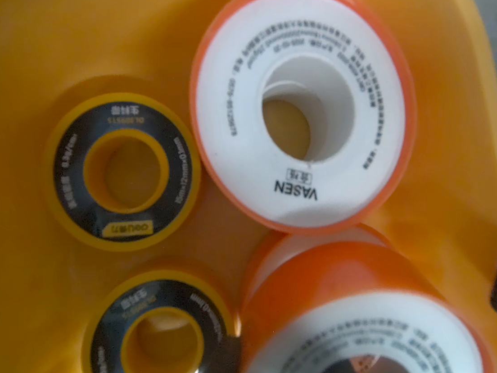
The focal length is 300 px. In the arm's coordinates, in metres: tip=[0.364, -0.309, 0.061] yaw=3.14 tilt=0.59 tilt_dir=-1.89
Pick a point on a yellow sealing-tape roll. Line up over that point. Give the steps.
Yellow sealing-tape roll: pixel (119, 211)
Spot straight below the gripper: (285, 350)
Offset right in the picture ≈ -0.056 m
Offset up in the picture ≈ 0.041 m
Picture right, in the arm's axes = (cos(yaw), sin(yaw)) = (cos(3.14), sin(3.14)) = (-1.000, 0.002)
Picture up, in the arm's axes = (-sin(yaw), cos(yaw)) = (-0.002, -1.000)
Move = offset right * picture right + offset up * picture up = -0.056 * (-1.000, 0.002) + 0.041 * (-0.002, -1.000) = (0.056, -0.041) m
New position = tip + move = (0.364, -0.309) + (0.056, -0.041) = (0.420, -0.350) m
Length of the move = sqrt(0.056^2 + (-0.041)^2) = 0.069 m
Already lined up (within 0.02 m)? 0.069 >= 0.02, so no
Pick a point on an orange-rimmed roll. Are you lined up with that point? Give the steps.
Orange-rimmed roll: pixel (347, 303)
Spot straight below the gripper: (285, 350)
Offset right in the picture ≈ 0.008 m
Offset up in the picture ≈ 0.022 m
Picture right, in the arm's axes = (cos(yaw), sin(yaw)) = (cos(3.14), sin(3.14)) = (-1.000, 0.002)
Picture up, in the arm's axes = (-sin(yaw), cos(yaw)) = (-0.002, -1.000)
Move = offset right * picture right + offset up * picture up = 0.008 * (-1.000, 0.002) + 0.022 * (-0.002, -1.000) = (-0.008, -0.022) m
New position = tip + move = (0.364, -0.309) + (-0.008, -0.022) = (0.356, -0.331) m
Length of the move = sqrt((-0.008)^2 + (-0.022)^2) = 0.023 m
Lined up (within 0.02 m)? 0.023 >= 0.02, so no
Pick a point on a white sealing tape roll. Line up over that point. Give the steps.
White sealing tape roll: pixel (295, 46)
Spot straight below the gripper: (285, 350)
Offset right in the picture ≈ 0.002 m
Offset up in the picture ≈ 0.087 m
Picture right, in the arm's axes = (cos(yaw), sin(yaw)) = (cos(3.14), sin(3.14)) = (-1.000, 0.002)
Picture up, in the arm's axes = (-sin(yaw), cos(yaw)) = (-0.002, -1.000)
Move = offset right * picture right + offset up * picture up = 0.002 * (-1.000, 0.002) + 0.087 * (-0.002, -1.000) = (-0.002, -0.087) m
New position = tip + move = (0.364, -0.309) + (-0.002, -0.087) = (0.362, -0.396) m
Length of the move = sqrt((-0.002)^2 + (-0.087)^2) = 0.087 m
Already lined up (within 0.02 m)? 0.087 >= 0.02, so no
